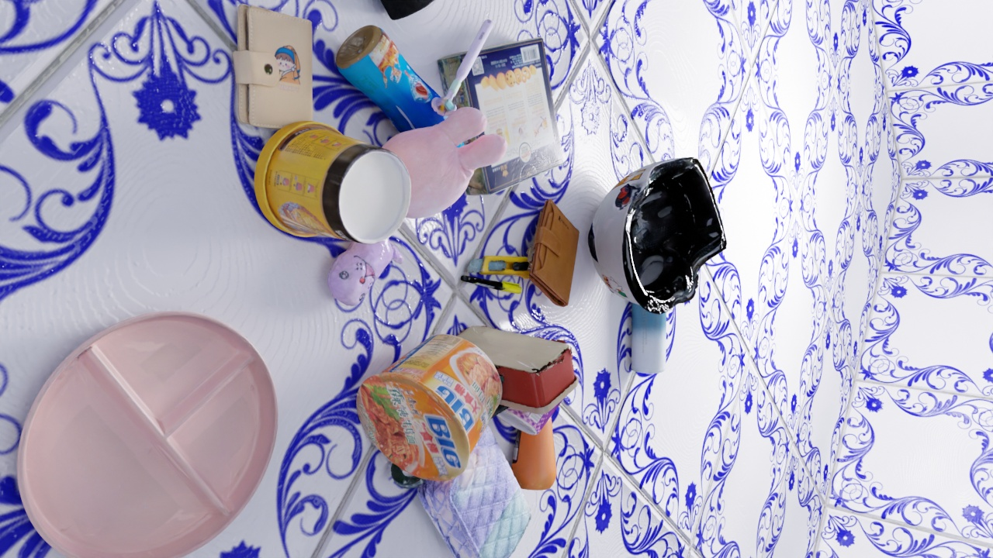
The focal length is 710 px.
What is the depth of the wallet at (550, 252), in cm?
107.2
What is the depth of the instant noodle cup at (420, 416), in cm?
83.3
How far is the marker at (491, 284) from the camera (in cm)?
98.9
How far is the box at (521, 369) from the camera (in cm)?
90.1
